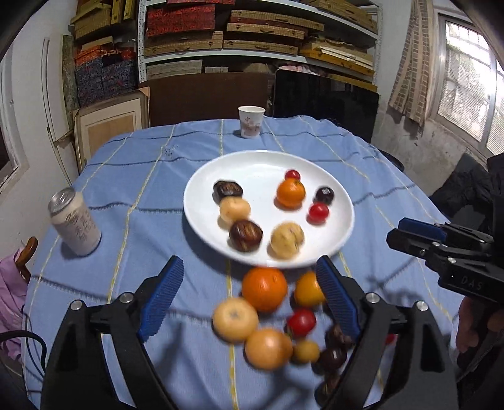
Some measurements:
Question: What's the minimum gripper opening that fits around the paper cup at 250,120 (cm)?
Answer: 6.2 centimeters.

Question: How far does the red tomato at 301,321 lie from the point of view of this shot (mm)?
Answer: 158 millimeters.

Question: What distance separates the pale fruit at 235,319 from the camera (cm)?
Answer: 15.3 centimeters.

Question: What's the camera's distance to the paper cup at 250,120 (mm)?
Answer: 480 millimeters.

